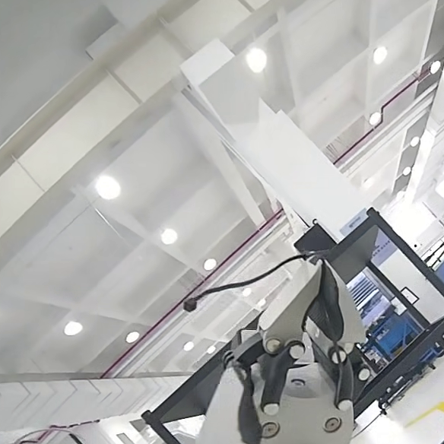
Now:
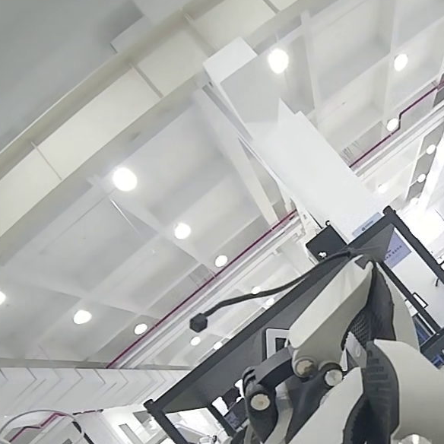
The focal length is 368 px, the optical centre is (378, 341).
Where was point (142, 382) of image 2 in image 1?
[137, 391]
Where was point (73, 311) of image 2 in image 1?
[63, 323]
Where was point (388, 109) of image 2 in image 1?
[369, 103]
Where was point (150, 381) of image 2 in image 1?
[145, 389]
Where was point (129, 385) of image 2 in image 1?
[124, 394]
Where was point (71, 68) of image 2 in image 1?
[46, 78]
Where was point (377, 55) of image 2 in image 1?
[356, 49]
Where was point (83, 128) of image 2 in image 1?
[62, 138]
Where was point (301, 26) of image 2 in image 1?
[277, 24]
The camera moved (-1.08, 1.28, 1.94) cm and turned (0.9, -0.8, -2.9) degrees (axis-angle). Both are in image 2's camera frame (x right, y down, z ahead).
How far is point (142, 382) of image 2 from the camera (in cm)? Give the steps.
Match in image 1: (137, 391)
Lens distortion: small
Corrected for the turn = (137, 391) rotated by (-0.9, 0.8, 2.9) degrees = (141, 384)
Disparity in y = 384 - 382 = 2 px, too small to triangulate
Estimated depth ~ 462.1 cm
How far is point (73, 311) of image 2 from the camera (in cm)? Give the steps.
Match in image 1: (63, 323)
Lens distortion: too large to triangulate
Estimated depth ~ 350.5 cm
